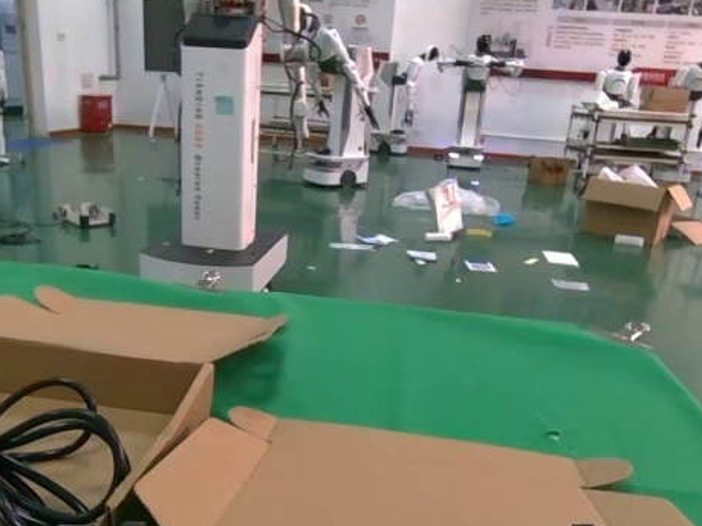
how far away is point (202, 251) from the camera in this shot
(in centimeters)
261.3 cm
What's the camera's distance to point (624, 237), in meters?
4.502 m
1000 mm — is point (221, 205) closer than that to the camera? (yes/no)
No
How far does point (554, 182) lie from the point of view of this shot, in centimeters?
647.0 cm
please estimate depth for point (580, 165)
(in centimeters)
633.0 cm
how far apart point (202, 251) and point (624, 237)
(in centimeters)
325.3 cm
